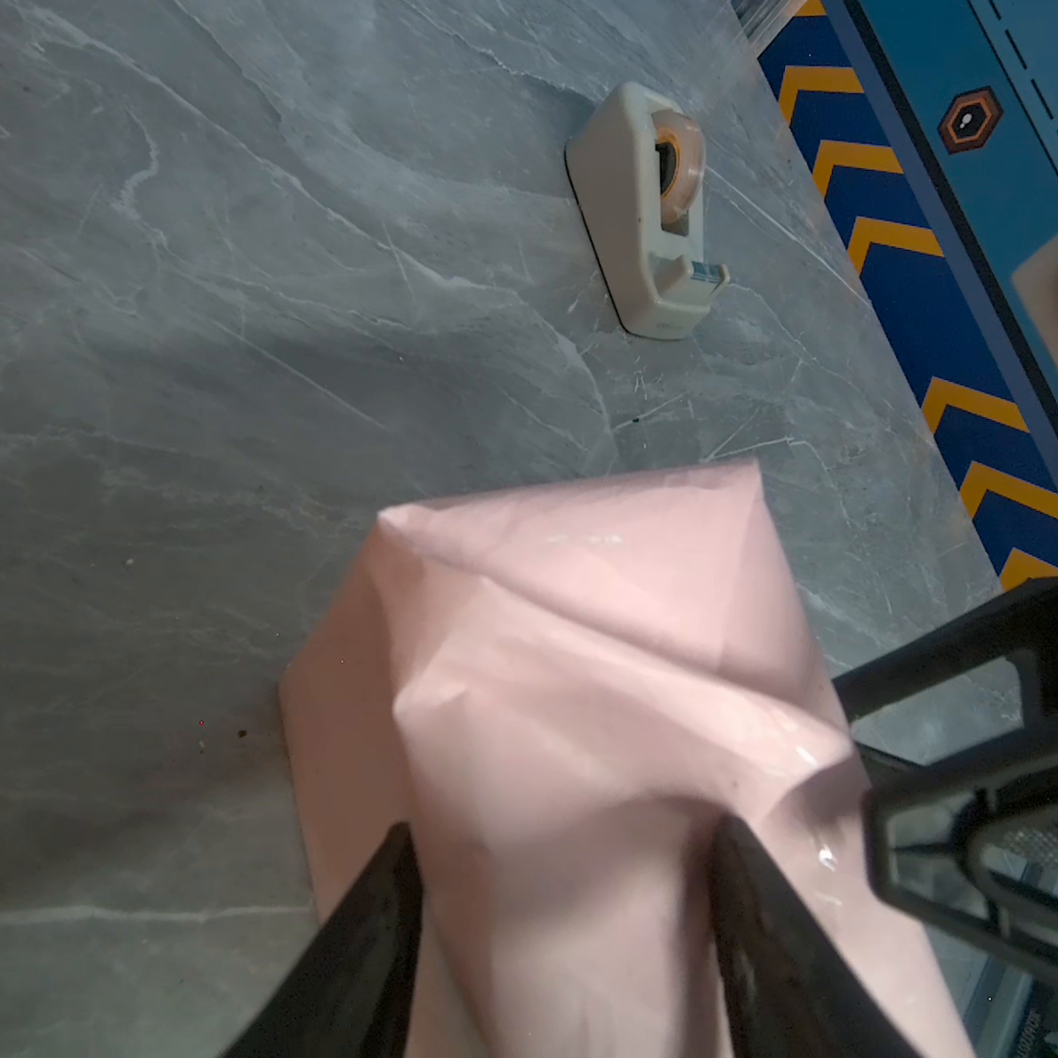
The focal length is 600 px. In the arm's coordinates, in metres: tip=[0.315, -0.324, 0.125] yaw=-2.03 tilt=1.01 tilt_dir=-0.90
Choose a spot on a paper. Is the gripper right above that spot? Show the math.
Paper: at (569, 655)
Where the gripper would land: (563, 860)
Offset right in the picture ≈ -0.011 m
Offset up in the picture ≈ 0.026 m
Picture right, in the arm's axes = (cos(yaw), sin(yaw)) = (cos(-2.03), sin(-2.03)) = (-0.443, -0.896)
Picture up, in the arm's axes = (-sin(yaw), cos(yaw)) = (0.896, -0.443)
Move = offset right * picture right + offset up * picture up = -0.011 * (-0.443, -0.896) + 0.026 * (0.896, -0.443) = (0.028, -0.002) m
New position = tip + move = (0.315, -0.324) + (0.028, -0.002) = (0.343, -0.326) m
Length of the move = sqrt(0.028^2 + (-0.002)^2) = 0.028 m
Lined up (within 0.02 m)? 0.028 >= 0.02, so no
